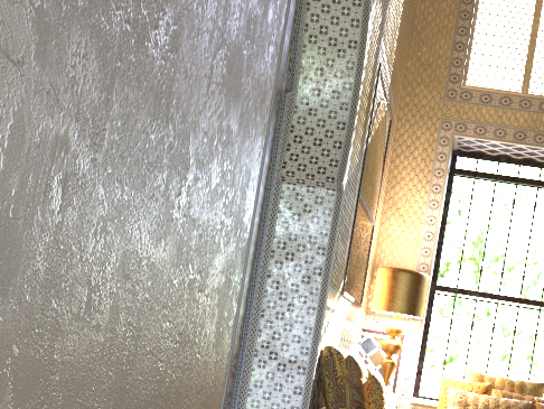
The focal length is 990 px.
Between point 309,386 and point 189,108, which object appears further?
point 309,386

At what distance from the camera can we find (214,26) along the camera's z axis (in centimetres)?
473

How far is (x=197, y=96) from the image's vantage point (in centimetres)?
460

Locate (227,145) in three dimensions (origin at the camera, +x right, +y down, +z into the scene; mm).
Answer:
(-225, -300, 5253)

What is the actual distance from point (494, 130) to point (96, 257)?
1180cm

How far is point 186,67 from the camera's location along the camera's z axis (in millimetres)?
4386

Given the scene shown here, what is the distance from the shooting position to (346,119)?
9915mm

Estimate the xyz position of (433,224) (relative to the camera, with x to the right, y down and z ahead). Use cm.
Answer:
(239, 29, 1460)

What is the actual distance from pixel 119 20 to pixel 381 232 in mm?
11408

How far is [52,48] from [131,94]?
0.72 m

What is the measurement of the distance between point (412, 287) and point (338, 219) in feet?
13.1

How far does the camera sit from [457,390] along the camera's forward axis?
1353 cm

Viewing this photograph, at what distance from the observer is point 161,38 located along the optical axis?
13.2 ft

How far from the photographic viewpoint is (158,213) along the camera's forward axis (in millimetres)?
4250

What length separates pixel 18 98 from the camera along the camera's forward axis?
114 inches

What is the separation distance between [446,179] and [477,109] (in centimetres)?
113

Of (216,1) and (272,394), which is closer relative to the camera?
(216,1)

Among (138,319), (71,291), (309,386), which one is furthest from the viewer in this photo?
(309,386)

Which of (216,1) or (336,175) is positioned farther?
(336,175)

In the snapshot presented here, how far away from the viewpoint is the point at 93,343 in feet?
12.1

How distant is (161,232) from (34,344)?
1.23 metres

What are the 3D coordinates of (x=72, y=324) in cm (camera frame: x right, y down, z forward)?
(-69, 42, 346)

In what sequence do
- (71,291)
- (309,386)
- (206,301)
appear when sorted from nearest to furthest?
(71,291), (206,301), (309,386)
